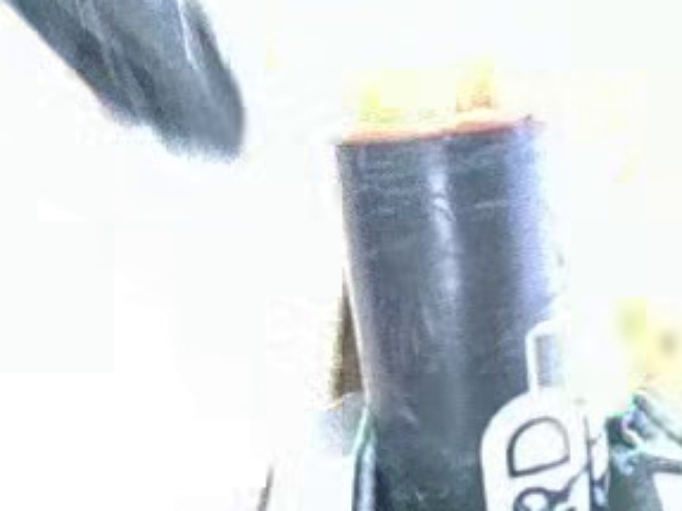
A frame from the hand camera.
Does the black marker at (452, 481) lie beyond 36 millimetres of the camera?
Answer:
yes
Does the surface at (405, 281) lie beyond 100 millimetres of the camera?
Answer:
no
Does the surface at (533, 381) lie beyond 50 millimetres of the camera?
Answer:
yes
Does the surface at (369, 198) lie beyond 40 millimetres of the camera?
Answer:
yes
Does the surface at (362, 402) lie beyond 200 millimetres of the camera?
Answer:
no
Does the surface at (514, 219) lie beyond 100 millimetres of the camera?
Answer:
no
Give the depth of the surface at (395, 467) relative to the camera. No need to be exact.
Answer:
around 77 millimetres
